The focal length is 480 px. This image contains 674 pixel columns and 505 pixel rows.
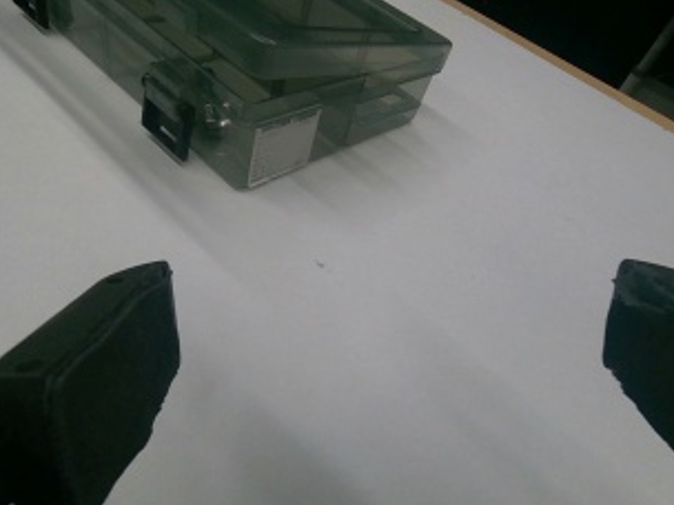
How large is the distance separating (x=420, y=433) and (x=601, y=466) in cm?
6.1

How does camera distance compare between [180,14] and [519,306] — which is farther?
[519,306]

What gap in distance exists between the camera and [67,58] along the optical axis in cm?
23.2

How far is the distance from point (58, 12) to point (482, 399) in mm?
256

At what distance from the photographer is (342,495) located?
4.95 inches

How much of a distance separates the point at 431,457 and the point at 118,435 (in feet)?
0.315

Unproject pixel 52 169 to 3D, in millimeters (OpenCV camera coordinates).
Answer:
(-106, -31, 180)

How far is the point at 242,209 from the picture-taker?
0.190 meters

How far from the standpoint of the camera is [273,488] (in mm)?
123

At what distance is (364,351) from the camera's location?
158 mm

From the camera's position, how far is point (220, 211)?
0.186m

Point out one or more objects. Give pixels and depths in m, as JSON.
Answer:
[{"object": "box", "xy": [247, 63], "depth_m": 0.158}]

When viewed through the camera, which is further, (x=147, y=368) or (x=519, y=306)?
(x=519, y=306)

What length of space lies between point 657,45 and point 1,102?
1638mm

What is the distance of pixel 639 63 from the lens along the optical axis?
4.540 ft

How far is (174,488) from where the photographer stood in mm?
117

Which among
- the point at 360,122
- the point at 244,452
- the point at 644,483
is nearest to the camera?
the point at 244,452

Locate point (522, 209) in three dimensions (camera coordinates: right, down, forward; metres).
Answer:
(0.093, -0.022, 0.240)
